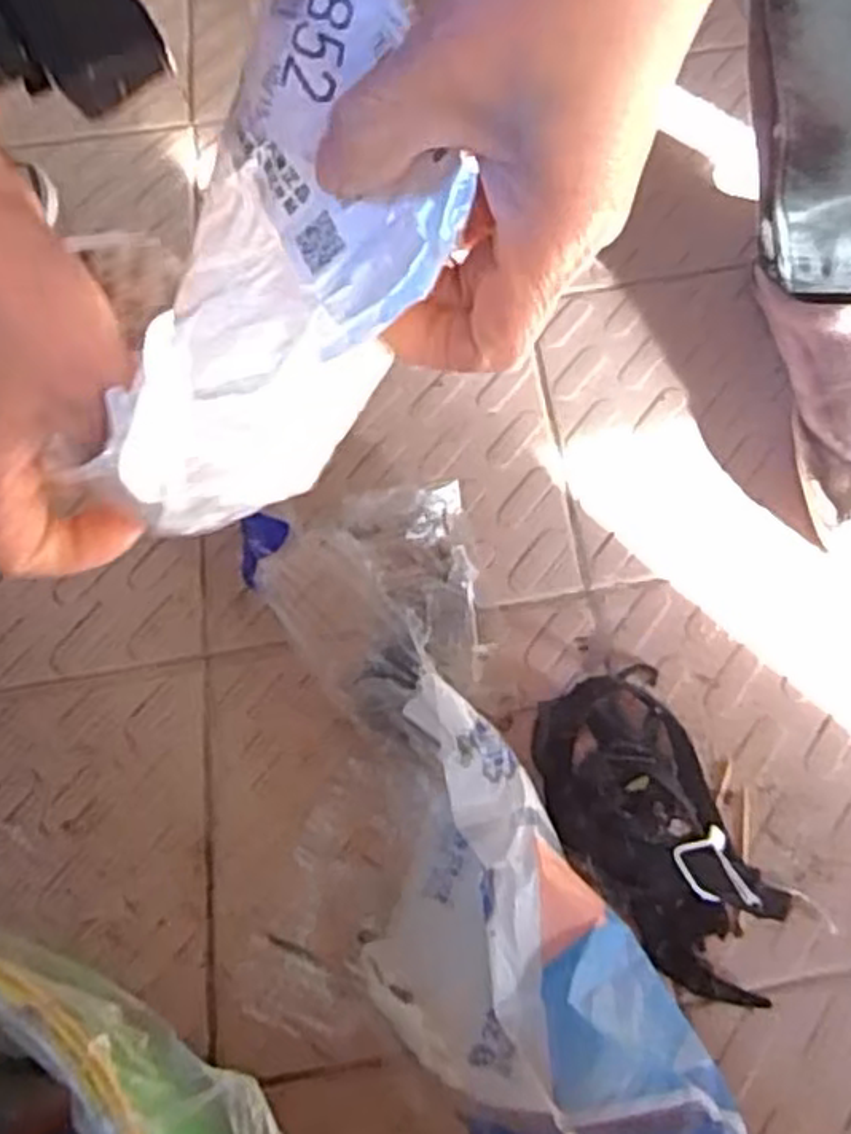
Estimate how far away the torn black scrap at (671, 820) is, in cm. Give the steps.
Endpoints: (565, 691), (765, 1009)
Physical span ≈ 17.0 cm
Span in pixels = √((765 - 565)² + (1009 - 691)²) = 376 px
Focal length ≈ 990 px
Depth = focal length × physical span / span in pixels = 990 × 17.0 / 376 = 44.8 cm
